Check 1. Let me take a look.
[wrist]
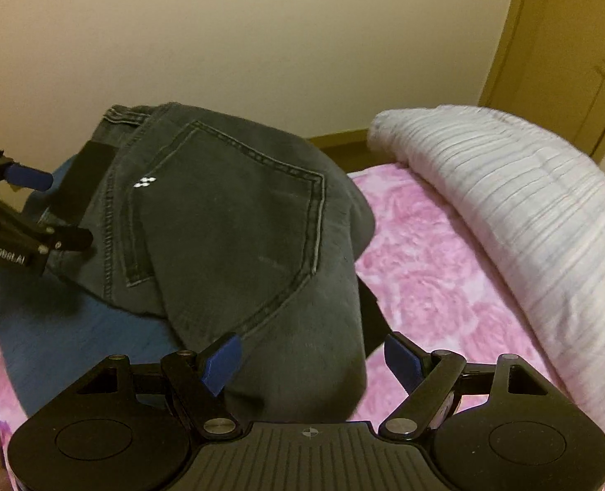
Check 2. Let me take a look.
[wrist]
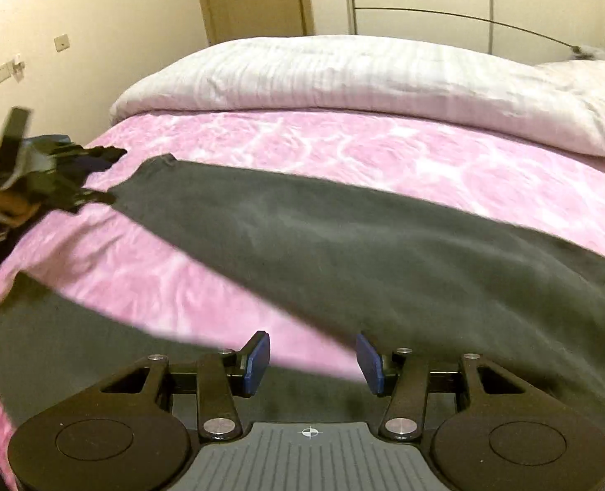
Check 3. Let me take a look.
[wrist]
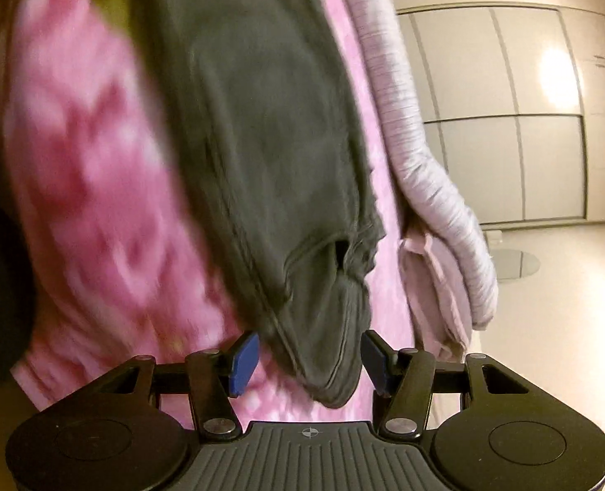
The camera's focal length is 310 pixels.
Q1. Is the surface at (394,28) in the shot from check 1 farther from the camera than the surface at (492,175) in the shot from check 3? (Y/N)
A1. N.

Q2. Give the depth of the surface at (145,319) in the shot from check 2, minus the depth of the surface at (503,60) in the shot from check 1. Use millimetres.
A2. -1133 mm.

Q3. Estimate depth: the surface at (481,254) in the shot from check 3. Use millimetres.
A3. 918 mm.

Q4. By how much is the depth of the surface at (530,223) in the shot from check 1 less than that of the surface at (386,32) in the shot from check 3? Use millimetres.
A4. 313 mm.

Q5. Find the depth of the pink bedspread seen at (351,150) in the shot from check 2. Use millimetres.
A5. 498 mm.

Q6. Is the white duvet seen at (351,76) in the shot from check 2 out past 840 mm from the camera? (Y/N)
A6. N.

